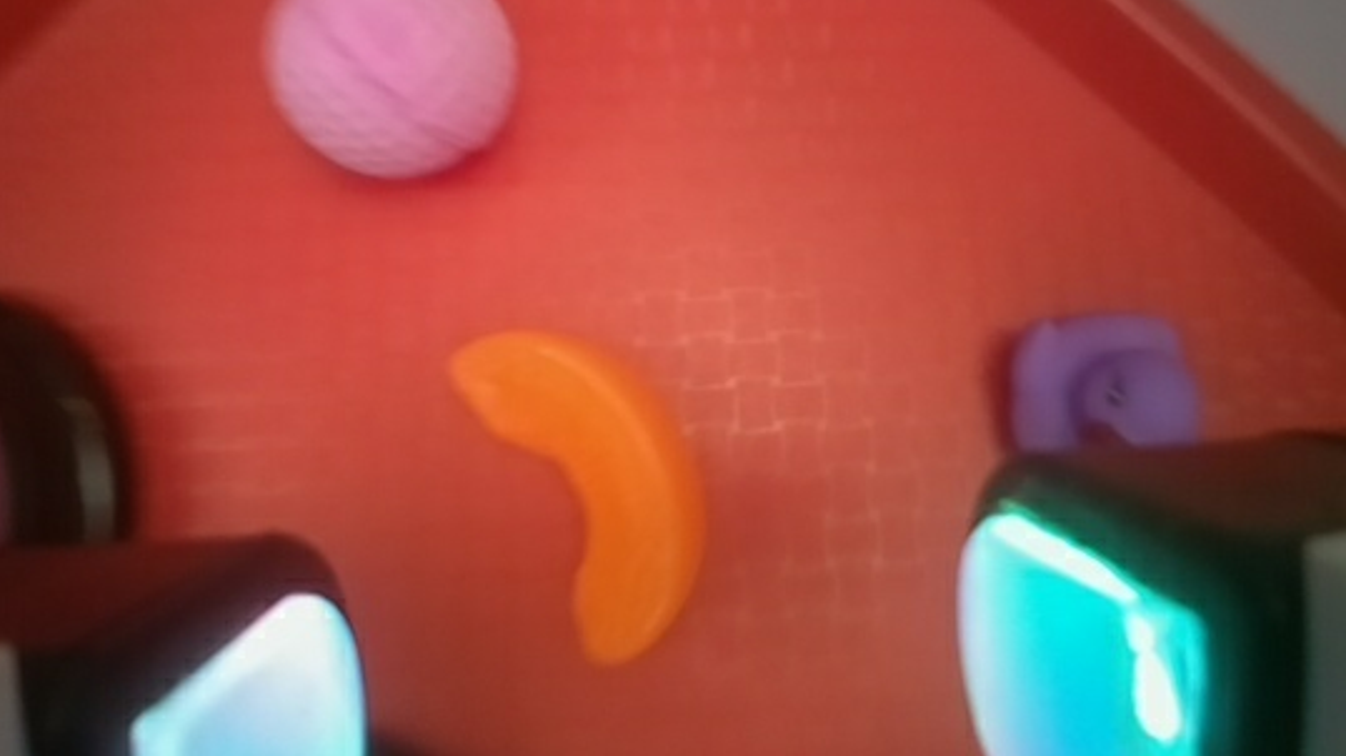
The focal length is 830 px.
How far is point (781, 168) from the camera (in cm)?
15.7
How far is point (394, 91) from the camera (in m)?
0.124
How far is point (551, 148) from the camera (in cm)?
15.7
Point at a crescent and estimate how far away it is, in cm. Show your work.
Pixel: (594, 484)
Opposite edges: (530, 330), (673, 623)
Size in pixels = sqrt((673 - 530)**2 + (623 - 330)**2) = 326 px
Actual size ~ 5.3 cm
Distance from the camera = focal length * actual size / size in pixels = 830 * 5.3 / 326 = 13.5 cm
